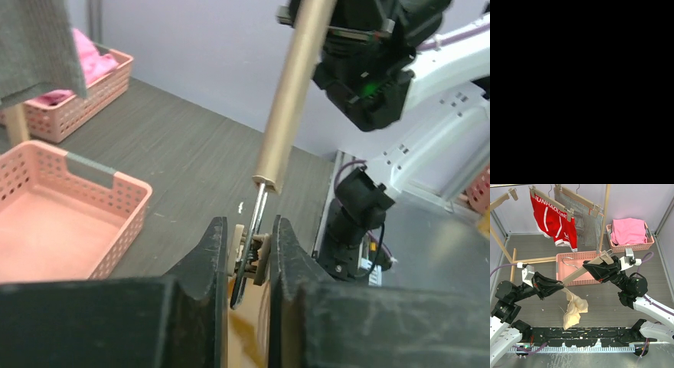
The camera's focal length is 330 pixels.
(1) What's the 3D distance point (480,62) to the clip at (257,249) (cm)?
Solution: ~39.7 centimetres
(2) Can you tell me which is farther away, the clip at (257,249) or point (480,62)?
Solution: point (480,62)
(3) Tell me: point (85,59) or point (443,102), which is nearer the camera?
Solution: point (443,102)
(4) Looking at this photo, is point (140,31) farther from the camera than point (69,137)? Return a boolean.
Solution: true
